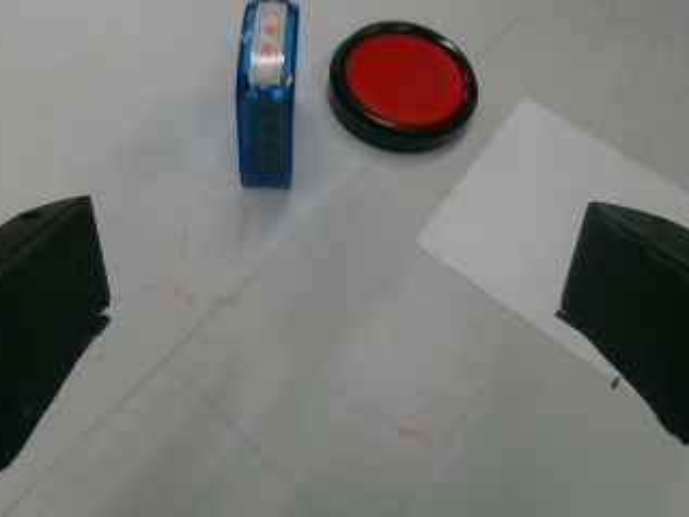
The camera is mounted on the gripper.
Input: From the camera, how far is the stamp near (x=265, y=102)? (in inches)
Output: 6.2 inches
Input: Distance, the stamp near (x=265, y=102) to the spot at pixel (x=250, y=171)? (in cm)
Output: 3.6 centimetres
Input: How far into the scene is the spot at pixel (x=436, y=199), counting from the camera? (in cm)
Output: 20.7 centimetres
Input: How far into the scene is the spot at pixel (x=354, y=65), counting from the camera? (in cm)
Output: 21.5 centimetres
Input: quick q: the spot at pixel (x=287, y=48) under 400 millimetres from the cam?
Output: yes
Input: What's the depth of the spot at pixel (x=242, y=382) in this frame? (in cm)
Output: 16.2 centimetres
